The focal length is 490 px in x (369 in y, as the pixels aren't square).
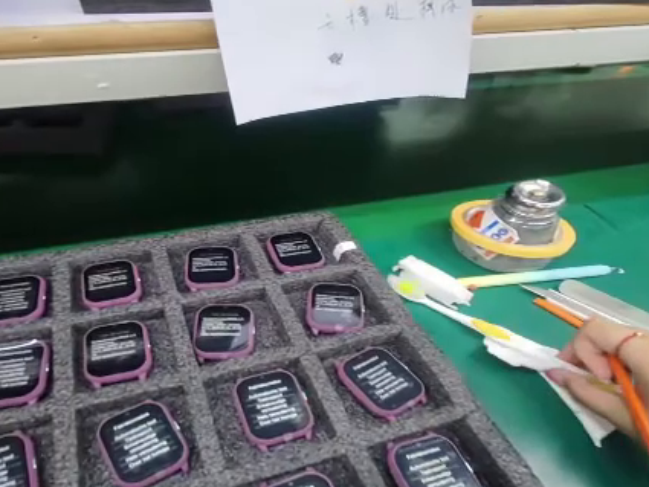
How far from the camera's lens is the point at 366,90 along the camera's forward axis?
274 millimetres

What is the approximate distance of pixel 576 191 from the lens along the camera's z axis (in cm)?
56.1

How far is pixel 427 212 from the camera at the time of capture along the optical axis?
528mm

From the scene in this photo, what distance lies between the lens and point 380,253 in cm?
44.2

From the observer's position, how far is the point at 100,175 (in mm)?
633

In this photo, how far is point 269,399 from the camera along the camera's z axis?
0.285m

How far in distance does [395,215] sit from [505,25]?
10.80 inches

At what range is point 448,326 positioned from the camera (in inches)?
14.79

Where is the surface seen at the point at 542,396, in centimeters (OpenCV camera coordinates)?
(13.9, 13.0, 34.7)

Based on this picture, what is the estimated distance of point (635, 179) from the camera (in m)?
0.604

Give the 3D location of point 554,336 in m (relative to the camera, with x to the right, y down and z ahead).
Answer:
(0.169, 0.089, 0.392)

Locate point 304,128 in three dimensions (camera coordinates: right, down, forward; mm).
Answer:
(-32, -232, 719)

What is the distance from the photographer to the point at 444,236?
47.0 cm
